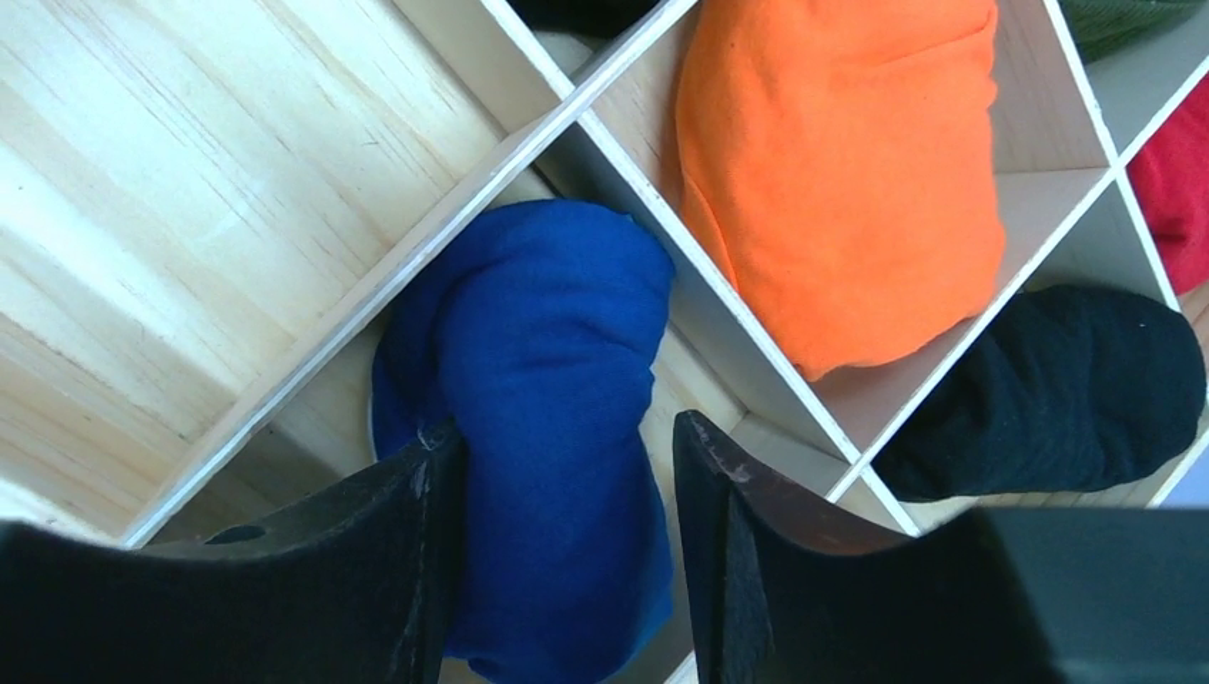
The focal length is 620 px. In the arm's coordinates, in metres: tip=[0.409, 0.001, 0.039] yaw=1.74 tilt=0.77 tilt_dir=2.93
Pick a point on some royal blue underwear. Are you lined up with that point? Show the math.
Royal blue underwear: at (542, 413)
Going straight down, the gripper lands at: (573, 421)
Error right in the picture: about -0.015 m
Error up in the picture: about 0.012 m
Picture right, in the arm's axes = (cos(yaw), sin(yaw)) = (cos(1.74), sin(1.74)) = (-0.168, 0.986)
Picture up, in the arm's axes = (-sin(yaw), cos(yaw)) = (-0.986, -0.168)
Move = error right * picture right + error up * picture up = -0.015 * (-0.168, 0.986) + 0.012 * (-0.986, -0.168) = (-0.009, -0.017) m
Goal = tip + move = (0.409, 0.001) + (-0.009, -0.017) = (0.400, -0.016) m
Length of the move = sqrt((-0.009)^2 + (-0.017)^2) = 0.019 m
Lined up (within 0.02 m)? 0.019 < 0.02, so yes
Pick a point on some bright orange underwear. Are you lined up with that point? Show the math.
Bright orange underwear: at (841, 171)
Going straight down, the gripper lands at: (573, 421)
Error right in the picture: about 0.054 m
Error up in the picture: about 0.058 m
Picture right, in the arm's axes = (cos(yaw), sin(yaw)) = (cos(1.74), sin(1.74)) = (-0.168, 0.986)
Picture up, in the arm's axes = (-sin(yaw), cos(yaw)) = (-0.986, -0.168)
Move = error right * picture right + error up * picture up = 0.054 * (-0.168, 0.986) + 0.058 * (-0.986, -0.168) = (-0.066, 0.043) m
Goal = tip + move = (0.409, 0.001) + (-0.066, 0.043) = (0.343, 0.044) m
Length of the move = sqrt((-0.066)^2 + 0.043^2) = 0.079 m
Lined up (within 0.02 m)? 0.079 >= 0.02, so no
